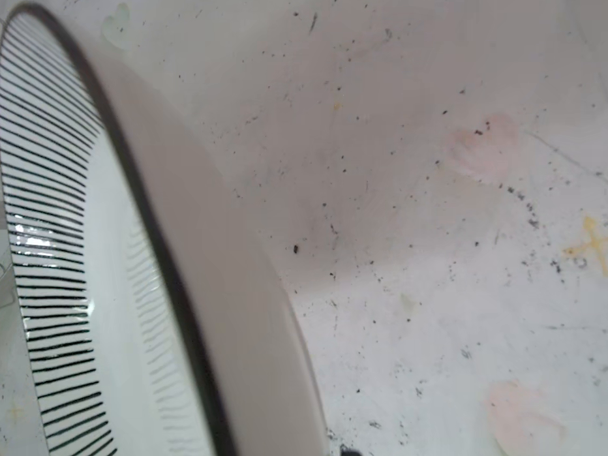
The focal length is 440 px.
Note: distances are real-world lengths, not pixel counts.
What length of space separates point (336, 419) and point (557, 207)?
0.169 meters

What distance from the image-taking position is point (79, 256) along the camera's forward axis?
0.188m

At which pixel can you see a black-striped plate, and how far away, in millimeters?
(57, 286), 196 millimeters

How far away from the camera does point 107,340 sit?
19.5 cm

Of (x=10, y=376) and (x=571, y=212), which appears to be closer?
(x=571, y=212)

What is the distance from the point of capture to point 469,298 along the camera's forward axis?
0.742 feet

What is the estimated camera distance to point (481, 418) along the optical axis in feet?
0.743

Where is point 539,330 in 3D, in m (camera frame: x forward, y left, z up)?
(0.210, -0.115, -0.047)

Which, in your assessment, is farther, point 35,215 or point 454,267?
point 454,267

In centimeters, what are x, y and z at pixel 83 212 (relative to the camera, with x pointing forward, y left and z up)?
(17.3, 8.5, 0.5)

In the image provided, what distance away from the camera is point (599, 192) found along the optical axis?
19.5 centimetres

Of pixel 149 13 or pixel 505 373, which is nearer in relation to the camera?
pixel 505 373

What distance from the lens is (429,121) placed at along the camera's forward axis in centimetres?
23.2

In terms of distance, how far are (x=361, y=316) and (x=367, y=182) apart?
0.074 metres

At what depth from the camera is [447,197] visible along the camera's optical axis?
0.753ft

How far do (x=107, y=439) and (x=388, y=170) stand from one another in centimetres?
18.4

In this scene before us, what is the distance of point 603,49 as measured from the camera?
0.191m

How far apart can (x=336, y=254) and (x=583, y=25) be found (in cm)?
16.3
